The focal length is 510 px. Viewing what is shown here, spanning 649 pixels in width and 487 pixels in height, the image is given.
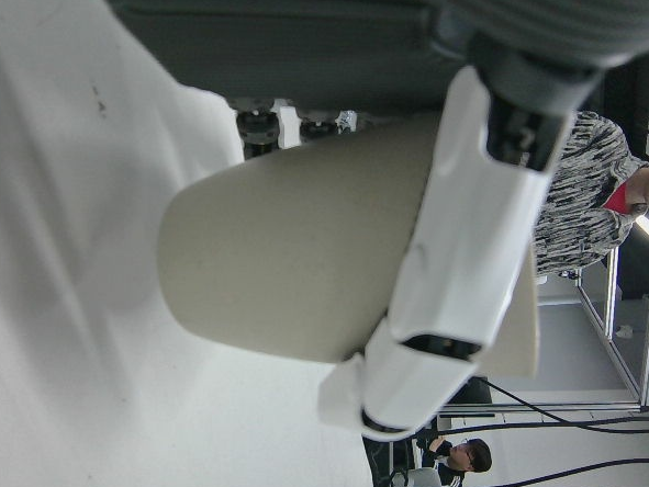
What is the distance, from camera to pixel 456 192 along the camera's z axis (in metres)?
0.085

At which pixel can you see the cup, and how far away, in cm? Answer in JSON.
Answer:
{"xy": [295, 261], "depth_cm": 12.4}

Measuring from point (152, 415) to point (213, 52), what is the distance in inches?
5.85

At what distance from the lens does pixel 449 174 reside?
8.5 cm

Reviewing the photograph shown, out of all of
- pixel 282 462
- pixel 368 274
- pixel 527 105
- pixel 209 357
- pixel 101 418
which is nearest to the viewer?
pixel 527 105

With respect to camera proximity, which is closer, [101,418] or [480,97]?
[480,97]

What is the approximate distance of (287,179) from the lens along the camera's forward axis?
13.0 cm

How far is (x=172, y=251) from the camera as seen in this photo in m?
0.141

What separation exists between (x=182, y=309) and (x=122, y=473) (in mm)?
73

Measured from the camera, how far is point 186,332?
0.224 meters

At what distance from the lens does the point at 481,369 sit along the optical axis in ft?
0.394

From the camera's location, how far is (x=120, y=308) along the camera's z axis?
0.180 meters

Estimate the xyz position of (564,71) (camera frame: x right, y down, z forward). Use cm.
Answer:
(3.5, -2.5, 7.4)

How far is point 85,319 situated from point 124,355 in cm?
2.5

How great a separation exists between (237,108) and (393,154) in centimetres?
6.0

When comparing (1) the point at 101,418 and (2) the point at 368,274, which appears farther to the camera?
(1) the point at 101,418

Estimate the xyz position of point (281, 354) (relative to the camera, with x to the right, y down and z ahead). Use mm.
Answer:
(-12, 31, 141)

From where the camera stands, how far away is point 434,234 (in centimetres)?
8.9
